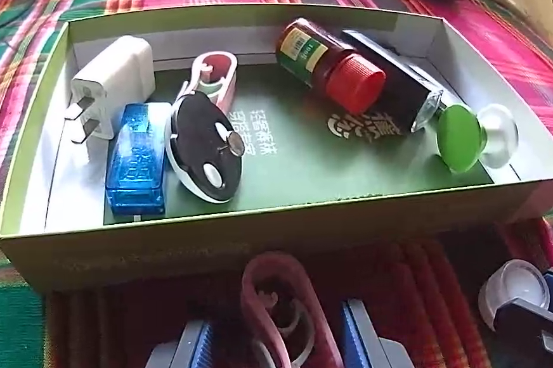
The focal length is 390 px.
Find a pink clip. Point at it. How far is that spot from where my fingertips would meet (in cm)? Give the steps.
Where the fingertips would meet: at (273, 310), depth ≈ 13.1 cm
Pink clip: at (283, 268), depth ≈ 12.6 cm
Ahead = object depth - fingertip depth = 12.6 - 13.1 = -0.5 cm
Right of the fingertips ≈ 0.3 cm
Down from the fingertips ≈ -1.5 cm
Distance = √(ahead² + right² + down²) = √((-0.5)² + 0.3² + (-1.5)²) = 1.6 cm
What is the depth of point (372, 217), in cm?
12.5
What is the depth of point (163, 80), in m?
0.201
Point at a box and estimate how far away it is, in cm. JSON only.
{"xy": [330, 179], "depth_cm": 16.9}
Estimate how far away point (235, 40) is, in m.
0.212
